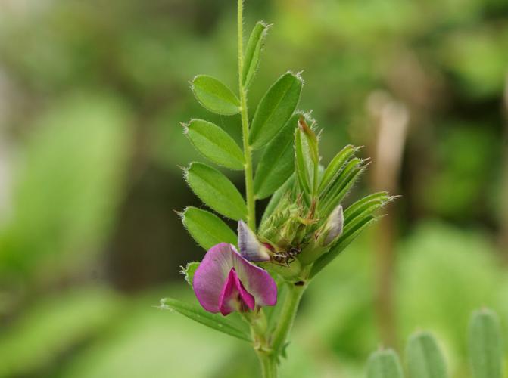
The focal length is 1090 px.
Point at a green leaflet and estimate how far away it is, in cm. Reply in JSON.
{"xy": [204, 317], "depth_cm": 21.8}
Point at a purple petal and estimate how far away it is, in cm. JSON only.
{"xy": [221, 280], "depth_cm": 20.0}
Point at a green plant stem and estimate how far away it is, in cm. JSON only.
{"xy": [287, 317], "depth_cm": 21.1}
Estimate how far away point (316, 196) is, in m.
0.209
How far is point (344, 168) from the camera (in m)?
0.211
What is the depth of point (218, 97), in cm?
22.5
